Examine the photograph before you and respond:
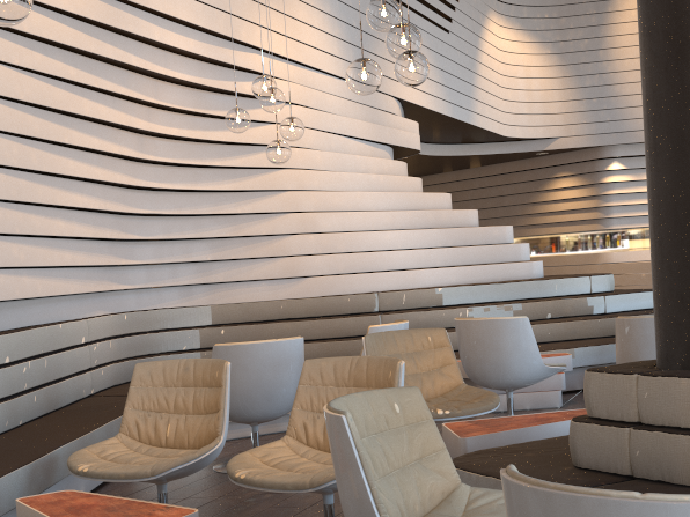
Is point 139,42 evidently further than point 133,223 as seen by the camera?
No

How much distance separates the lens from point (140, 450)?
462cm

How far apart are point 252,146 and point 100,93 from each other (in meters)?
1.93

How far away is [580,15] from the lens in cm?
1557

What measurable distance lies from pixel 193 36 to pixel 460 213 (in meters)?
3.55

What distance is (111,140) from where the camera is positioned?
21.9 feet

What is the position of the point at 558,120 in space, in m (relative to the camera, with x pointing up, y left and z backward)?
(2.08, -3.23, -15.60)

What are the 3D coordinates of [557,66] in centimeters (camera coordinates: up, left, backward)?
(290, -321, -1562)

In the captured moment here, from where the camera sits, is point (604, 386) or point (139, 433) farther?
point (139, 433)

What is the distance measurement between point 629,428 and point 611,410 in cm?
11

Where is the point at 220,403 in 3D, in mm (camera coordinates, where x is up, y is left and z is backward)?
(-639, 549, -4472)

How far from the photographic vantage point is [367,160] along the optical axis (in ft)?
31.4

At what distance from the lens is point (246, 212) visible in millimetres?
8195

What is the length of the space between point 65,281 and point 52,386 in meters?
0.69

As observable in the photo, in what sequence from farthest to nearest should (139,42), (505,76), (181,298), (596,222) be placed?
(596,222) > (505,76) > (181,298) > (139,42)

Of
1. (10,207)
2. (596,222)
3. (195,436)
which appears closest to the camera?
(195,436)

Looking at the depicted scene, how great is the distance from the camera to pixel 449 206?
1006 centimetres

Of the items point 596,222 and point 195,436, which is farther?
point 596,222

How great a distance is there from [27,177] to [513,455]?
10.6ft

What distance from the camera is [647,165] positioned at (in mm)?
3700

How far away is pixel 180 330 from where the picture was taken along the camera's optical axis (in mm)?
8069

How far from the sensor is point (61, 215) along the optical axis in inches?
246

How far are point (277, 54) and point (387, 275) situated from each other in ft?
6.81
